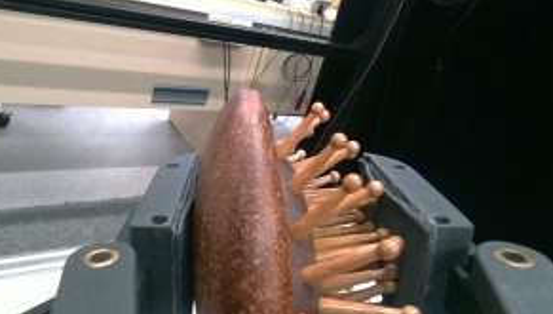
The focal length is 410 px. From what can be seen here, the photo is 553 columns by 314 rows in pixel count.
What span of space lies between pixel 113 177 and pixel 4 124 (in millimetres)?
520

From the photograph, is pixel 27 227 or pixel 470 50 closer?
pixel 27 227

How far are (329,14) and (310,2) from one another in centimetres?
8.6

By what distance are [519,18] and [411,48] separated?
0.954 feet

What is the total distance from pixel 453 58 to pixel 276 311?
1.430 m

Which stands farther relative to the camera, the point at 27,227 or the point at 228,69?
the point at 228,69

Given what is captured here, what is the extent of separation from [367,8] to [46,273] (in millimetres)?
1180

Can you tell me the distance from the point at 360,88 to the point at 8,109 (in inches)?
56.70

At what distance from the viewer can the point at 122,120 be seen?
1.907 metres

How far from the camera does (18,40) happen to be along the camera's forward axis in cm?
106.3

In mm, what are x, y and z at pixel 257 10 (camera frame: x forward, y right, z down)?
(1381, -66, -488)

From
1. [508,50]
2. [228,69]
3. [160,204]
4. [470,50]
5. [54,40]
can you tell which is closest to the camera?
[160,204]

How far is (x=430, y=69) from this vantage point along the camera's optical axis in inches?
54.37

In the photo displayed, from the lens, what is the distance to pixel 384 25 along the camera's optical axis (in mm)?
1278

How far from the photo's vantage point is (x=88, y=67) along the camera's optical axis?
3.960 feet

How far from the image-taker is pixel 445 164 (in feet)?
4.557

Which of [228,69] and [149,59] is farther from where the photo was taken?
[228,69]

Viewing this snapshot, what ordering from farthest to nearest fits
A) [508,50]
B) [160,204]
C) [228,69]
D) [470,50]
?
[228,69], [470,50], [508,50], [160,204]

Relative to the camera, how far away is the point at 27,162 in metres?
1.417

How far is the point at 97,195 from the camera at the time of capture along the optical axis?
1.398m

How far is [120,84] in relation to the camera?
129.2 centimetres

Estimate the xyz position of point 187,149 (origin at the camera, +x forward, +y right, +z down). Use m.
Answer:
(1.868, -0.412, -0.035)

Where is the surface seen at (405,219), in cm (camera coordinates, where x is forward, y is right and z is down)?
(8.9, 2.7, 1.3)
